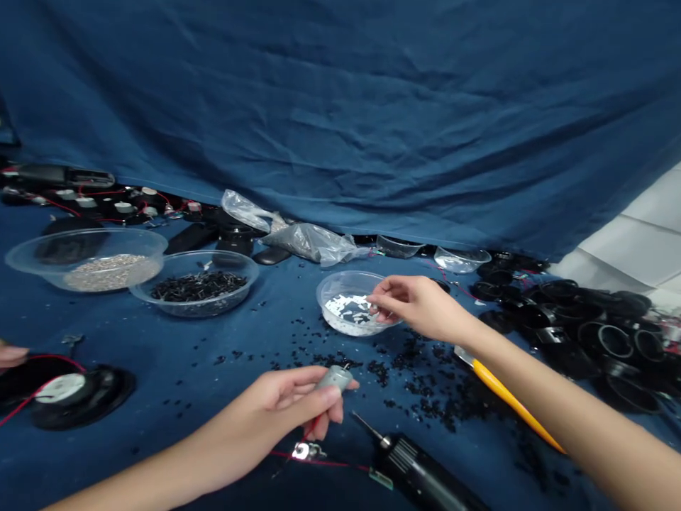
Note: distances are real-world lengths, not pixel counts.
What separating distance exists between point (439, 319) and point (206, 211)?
59.2 cm

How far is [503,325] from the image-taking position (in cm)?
37.6

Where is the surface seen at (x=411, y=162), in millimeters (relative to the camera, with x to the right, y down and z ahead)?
(144, -247, 445)

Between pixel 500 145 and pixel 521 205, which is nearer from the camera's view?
pixel 500 145

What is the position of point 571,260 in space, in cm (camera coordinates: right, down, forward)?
(62.3, 1.8, 55.5)

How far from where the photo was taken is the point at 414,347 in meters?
0.319

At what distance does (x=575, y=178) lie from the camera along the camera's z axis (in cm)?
41.8

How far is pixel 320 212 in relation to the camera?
546mm

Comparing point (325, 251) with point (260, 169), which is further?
point (260, 169)

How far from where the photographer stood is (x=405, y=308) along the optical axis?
0.234 m

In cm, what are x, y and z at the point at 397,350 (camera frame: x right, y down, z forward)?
(8.1, 17.7, 31.2)

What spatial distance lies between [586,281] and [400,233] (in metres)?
0.514

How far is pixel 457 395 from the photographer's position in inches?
10.40

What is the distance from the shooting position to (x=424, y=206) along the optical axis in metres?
0.513

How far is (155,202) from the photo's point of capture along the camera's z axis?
545mm

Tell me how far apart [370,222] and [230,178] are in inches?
13.35

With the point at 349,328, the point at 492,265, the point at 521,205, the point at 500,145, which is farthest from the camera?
the point at 492,265

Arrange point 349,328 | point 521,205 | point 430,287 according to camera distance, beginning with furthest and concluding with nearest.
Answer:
1. point 521,205
2. point 349,328
3. point 430,287

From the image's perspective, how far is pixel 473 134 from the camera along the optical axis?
396 millimetres

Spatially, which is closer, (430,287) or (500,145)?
(430,287)

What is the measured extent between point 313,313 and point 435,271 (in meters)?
0.326

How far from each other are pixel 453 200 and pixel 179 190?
61.0 centimetres

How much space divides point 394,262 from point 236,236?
0.346 m
